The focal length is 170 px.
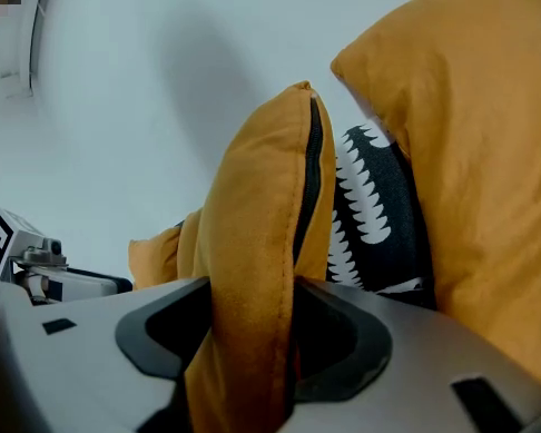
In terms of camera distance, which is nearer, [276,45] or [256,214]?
[256,214]

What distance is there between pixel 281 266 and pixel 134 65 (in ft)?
1.871

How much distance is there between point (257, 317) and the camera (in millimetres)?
75

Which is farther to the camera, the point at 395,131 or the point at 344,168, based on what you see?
the point at 344,168

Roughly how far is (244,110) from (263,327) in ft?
1.089

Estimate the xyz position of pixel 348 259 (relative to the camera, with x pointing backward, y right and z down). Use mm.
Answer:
(-267, 129, 73)

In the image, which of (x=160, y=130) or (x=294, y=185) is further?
(x=160, y=130)

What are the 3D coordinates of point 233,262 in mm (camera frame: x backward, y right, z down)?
(-83, -19, 23)

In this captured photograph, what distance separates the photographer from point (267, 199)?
0.083m

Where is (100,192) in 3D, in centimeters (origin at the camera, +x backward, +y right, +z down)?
(-64.1, -91.0, -10.4)

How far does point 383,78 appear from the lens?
127 mm

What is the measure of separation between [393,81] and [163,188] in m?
0.581

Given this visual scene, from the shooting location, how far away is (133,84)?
28.0 centimetres

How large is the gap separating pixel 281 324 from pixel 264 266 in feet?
0.094

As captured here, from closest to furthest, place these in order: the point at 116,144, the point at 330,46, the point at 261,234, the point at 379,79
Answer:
the point at 261,234, the point at 379,79, the point at 330,46, the point at 116,144

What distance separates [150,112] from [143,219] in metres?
0.472

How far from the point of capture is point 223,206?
92 millimetres

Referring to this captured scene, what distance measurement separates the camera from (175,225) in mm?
553

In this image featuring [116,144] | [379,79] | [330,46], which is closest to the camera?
[379,79]

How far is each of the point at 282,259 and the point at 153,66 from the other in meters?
0.494

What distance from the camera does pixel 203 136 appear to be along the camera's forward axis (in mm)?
336

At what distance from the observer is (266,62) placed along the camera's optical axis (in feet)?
0.712

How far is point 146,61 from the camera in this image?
9.43 inches
